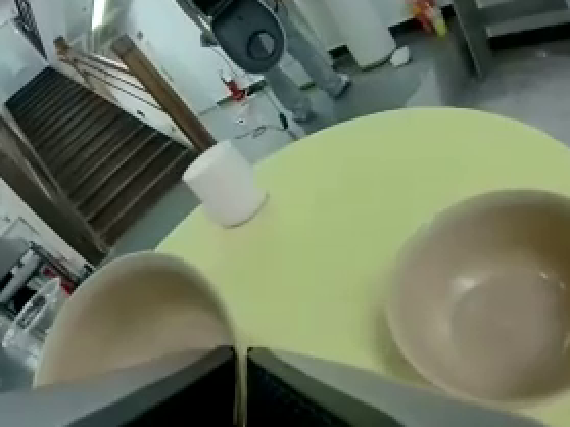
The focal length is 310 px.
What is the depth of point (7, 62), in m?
5.213
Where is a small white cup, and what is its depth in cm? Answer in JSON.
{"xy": [223, 182], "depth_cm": 39.3}
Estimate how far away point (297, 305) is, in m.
0.250
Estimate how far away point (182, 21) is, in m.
3.728
